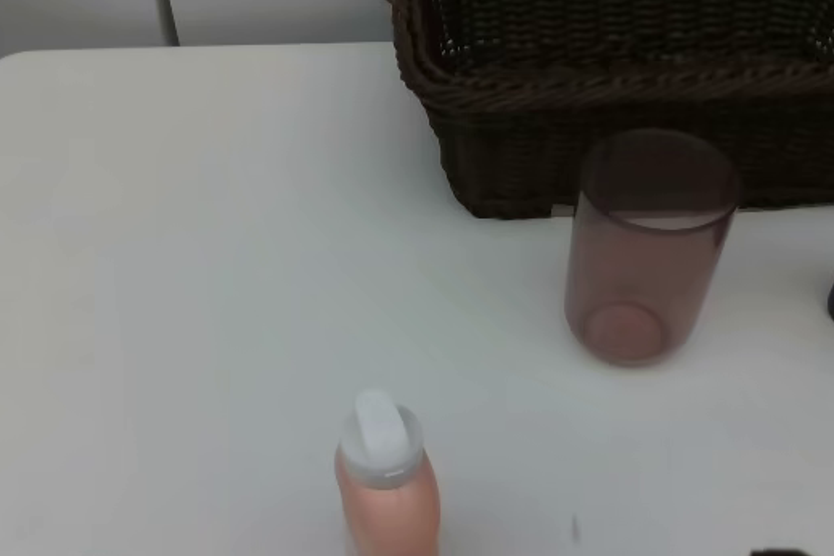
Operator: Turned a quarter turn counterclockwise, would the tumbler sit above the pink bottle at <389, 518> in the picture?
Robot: yes
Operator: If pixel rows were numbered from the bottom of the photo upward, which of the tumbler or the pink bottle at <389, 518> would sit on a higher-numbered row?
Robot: the tumbler
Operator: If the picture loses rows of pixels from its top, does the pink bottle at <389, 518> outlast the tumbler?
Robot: yes
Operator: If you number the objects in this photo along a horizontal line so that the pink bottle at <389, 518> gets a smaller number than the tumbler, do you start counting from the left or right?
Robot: left
